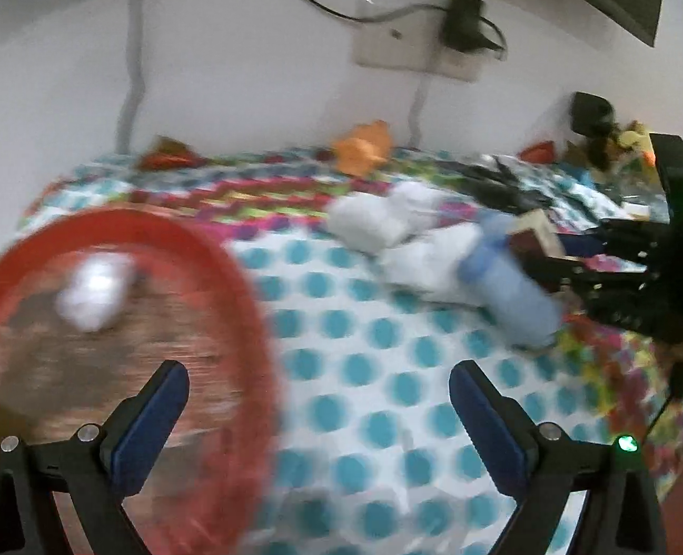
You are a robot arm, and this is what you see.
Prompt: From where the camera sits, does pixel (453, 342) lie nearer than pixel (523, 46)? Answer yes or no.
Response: yes

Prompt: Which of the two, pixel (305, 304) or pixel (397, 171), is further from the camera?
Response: pixel (397, 171)

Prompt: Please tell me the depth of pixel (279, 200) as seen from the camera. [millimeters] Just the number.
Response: 312

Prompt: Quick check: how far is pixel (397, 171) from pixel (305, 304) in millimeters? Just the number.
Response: 224

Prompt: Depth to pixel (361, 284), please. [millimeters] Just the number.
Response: 253

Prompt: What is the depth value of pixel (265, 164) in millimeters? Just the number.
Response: 356

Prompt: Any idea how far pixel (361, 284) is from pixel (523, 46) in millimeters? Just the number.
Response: 408

